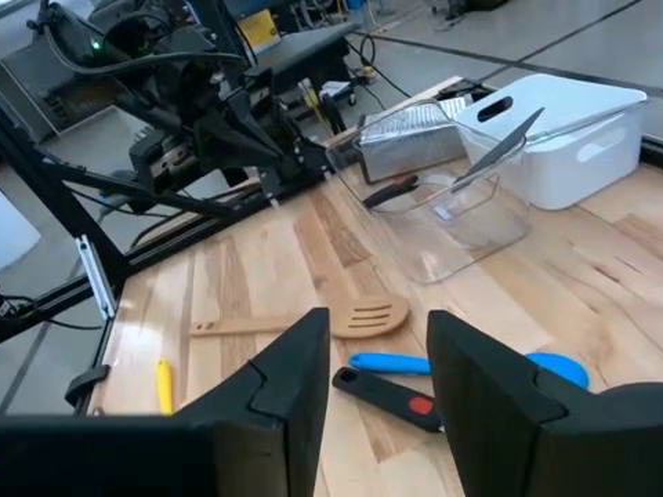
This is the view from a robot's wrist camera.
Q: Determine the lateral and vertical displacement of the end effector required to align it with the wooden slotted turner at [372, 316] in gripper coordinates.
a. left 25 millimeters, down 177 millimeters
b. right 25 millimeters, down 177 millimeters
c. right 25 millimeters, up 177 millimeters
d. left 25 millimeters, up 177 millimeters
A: b
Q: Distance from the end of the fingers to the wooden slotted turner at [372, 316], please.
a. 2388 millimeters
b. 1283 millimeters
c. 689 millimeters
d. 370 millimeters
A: d
